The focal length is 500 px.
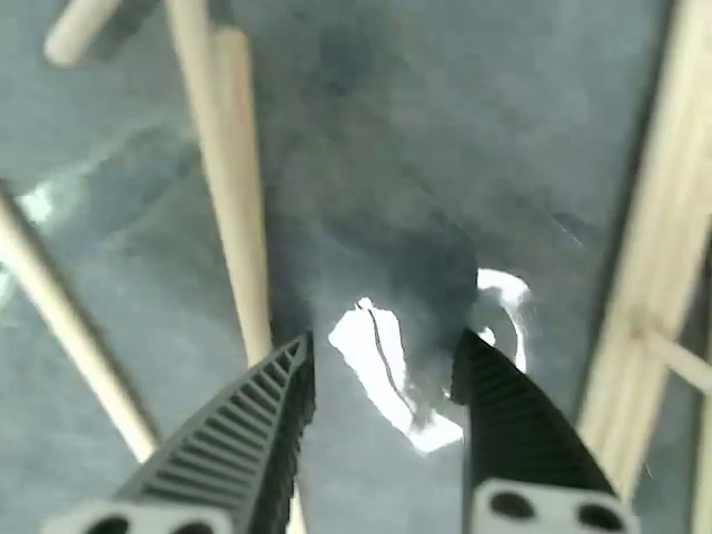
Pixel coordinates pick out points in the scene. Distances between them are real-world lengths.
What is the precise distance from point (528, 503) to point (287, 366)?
2.26 inches

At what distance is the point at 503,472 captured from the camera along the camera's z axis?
82 millimetres

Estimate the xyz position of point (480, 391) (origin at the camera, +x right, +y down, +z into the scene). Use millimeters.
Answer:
(27, 26, 102)

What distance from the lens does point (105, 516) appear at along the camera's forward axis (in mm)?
73

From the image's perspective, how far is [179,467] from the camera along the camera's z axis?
0.285 ft

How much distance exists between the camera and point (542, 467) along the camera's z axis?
0.271 feet

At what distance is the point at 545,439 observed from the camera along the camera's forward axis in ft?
0.290

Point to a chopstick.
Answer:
(235, 179)

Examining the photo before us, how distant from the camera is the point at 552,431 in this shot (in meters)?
0.090

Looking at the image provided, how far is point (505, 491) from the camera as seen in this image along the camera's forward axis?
7.6cm

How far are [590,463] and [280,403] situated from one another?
0.184 ft

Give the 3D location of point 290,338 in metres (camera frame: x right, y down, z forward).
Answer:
(-0.014, 0.019, 0.126)

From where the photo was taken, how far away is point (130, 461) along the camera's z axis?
0.148 metres

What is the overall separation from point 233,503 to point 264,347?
5.4 cm
